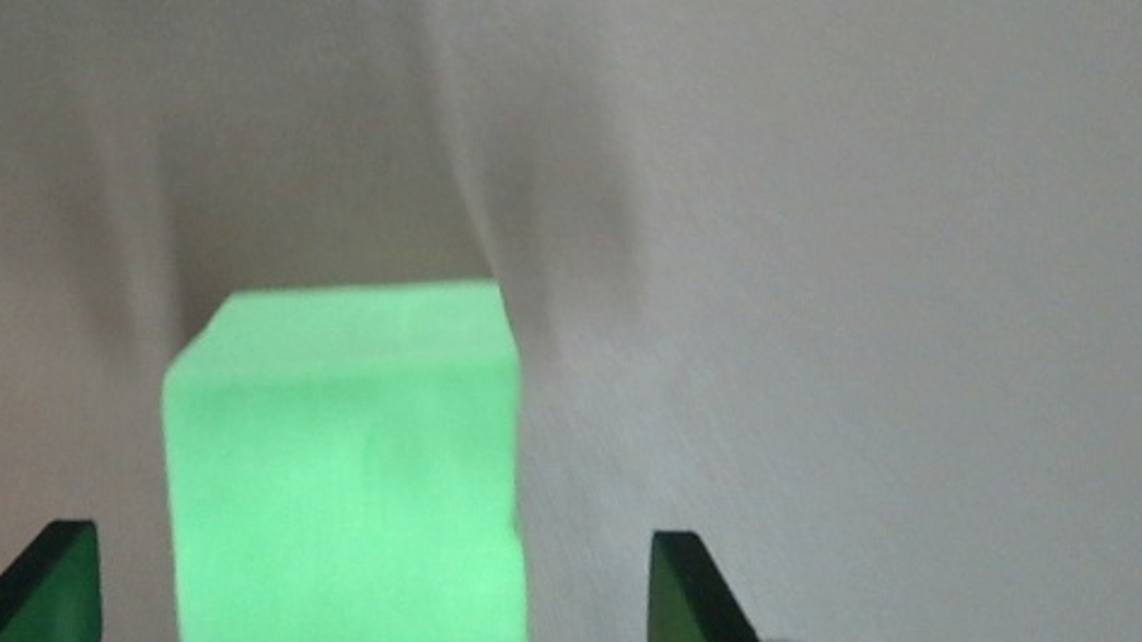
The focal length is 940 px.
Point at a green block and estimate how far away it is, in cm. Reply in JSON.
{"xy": [339, 418], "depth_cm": 15.1}
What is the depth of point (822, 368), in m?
0.211
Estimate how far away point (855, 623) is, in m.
0.221
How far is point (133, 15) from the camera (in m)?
0.201
